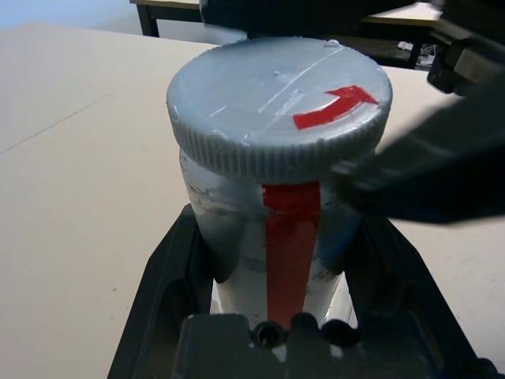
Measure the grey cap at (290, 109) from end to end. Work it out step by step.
Real size ≈ 4.8 cm
Edges: (170, 114), (390, 106)
Size in pixels = √((390 − 170)² + (114 − 106)²) = 220 px
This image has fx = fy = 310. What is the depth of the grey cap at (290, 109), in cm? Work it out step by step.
Distance from the camera = focal length × real size ÷ size in pixels = 310 × 4.8 ÷ 220 = 6.8 cm
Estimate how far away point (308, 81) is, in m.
0.071
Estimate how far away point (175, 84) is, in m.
0.074
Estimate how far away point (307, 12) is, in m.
0.099
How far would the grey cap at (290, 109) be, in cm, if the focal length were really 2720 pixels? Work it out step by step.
Distance from the camera = focal length × real size ÷ size in pixels = 2720 × 4.8 ÷ 220 = 59.3 cm
